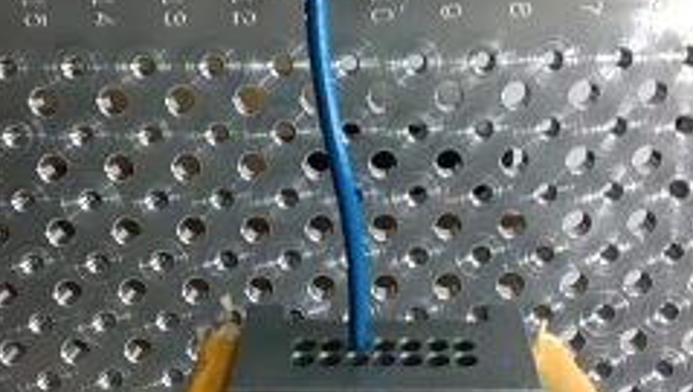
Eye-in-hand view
How far away does the surface at (671,56) sit from the point where this was shot (cm)? Roughly is fine.
Roughly 26 centimeters.
Depth estimate for the surface at (529,230), please. Use cm. Roughly is fine.
Roughly 27 centimeters.
How far does the camera sit from the surface at (679,135) (cm)? Roughly is fine.
Roughly 26 centimeters.
Depth of the surface at (169,24) from the viewer (cm)? Roughly is fine.
Roughly 26 centimeters.
Distance from camera to the surface at (630,256): does it exceed 66 centimeters?
No.
From where this photo was taken, how far away is the surface at (297,256) (cm)? Roughly is fine.
Roughly 28 centimeters.
Along the viewing direction, how far away is the surface at (294,82) (cm)? Roughly is fine.
Roughly 26 centimeters.
